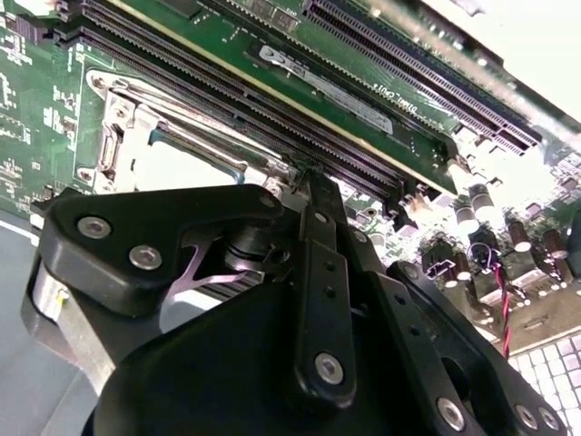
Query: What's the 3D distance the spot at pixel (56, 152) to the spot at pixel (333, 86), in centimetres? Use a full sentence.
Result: The actual distance between the spot at pixel (56, 152) and the spot at pixel (333, 86) is close to 13.9cm.
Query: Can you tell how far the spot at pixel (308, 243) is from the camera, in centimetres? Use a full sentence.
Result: In this image, the depth of the spot at pixel (308, 243) is roughly 9.9cm.
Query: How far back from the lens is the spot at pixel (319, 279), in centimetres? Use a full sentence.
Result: The spot at pixel (319, 279) sits 8.7cm from the camera.
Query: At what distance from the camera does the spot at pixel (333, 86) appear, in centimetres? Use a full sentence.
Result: The distance from the camera to the spot at pixel (333, 86) comes out to 11.5cm.
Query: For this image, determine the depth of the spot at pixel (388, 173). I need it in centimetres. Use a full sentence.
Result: The z-distance from the camera to the spot at pixel (388, 173) is 14.4cm.
